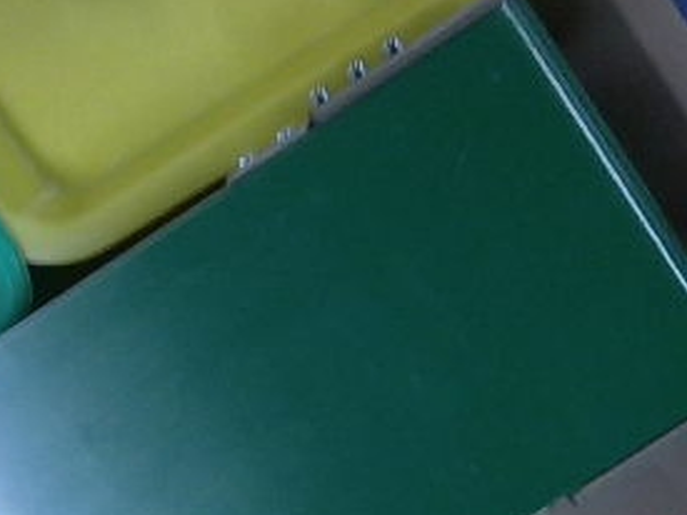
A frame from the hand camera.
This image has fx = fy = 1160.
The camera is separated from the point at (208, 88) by 436 millimeters.
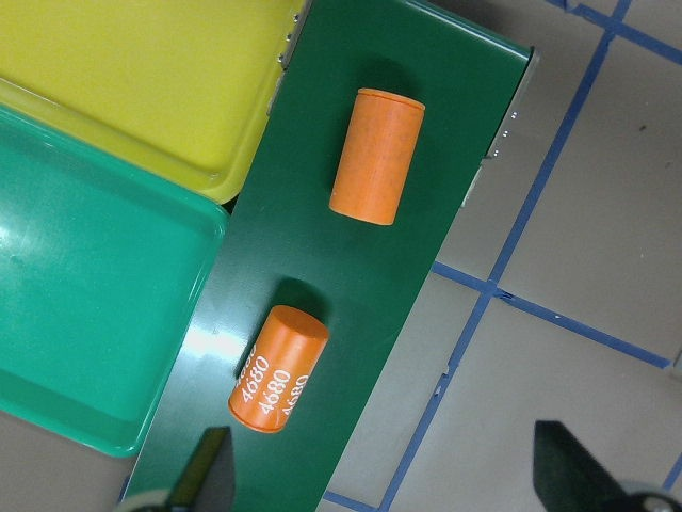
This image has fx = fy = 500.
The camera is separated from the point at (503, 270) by 438 millimeters.
